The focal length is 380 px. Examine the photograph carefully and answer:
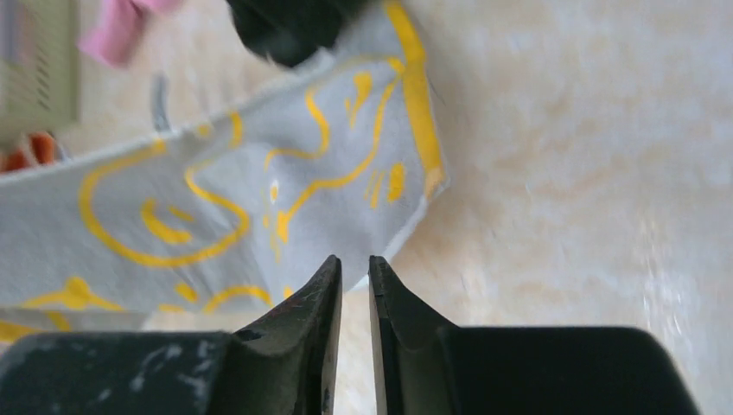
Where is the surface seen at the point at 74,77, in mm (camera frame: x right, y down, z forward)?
(-407, -185, 514)

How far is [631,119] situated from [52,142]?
688 mm

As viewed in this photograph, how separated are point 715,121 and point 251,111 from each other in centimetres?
34.8

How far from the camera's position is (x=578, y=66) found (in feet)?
0.826

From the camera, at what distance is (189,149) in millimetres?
373

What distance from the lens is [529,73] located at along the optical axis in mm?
265

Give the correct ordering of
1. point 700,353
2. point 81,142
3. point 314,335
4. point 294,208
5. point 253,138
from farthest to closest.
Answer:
point 81,142 > point 253,138 > point 294,208 > point 700,353 > point 314,335

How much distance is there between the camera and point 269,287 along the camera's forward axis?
0.344m

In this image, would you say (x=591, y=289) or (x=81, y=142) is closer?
(x=591, y=289)

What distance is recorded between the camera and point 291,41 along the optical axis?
1.094 feet

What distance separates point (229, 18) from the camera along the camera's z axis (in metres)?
0.395

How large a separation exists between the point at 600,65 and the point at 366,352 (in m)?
0.275

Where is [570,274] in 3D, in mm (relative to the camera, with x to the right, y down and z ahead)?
(137, 43, 250)

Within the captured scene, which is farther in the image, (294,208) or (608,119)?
(294,208)

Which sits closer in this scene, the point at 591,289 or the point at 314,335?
the point at 314,335

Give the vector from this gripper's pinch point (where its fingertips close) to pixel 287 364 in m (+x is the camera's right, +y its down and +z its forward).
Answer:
(-0.006, -0.001, -0.103)

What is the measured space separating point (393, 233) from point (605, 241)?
143 millimetres

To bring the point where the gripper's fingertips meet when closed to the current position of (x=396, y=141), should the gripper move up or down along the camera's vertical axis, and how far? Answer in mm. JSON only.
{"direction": "up", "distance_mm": 73}

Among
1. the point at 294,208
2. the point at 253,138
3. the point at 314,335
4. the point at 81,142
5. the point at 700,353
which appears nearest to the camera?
the point at 314,335

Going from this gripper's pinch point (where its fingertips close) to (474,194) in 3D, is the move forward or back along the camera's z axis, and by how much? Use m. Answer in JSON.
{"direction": "forward", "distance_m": 0.130}

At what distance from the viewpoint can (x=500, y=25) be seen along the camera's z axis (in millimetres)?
275

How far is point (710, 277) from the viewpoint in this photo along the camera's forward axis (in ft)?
0.716

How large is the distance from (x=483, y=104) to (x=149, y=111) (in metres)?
0.390

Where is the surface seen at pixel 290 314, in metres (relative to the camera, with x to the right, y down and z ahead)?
(-0.018, 0.024, 0.086)

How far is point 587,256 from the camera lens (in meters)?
0.246

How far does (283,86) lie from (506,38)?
0.195 meters

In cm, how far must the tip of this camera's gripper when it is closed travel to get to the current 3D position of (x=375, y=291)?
4.6
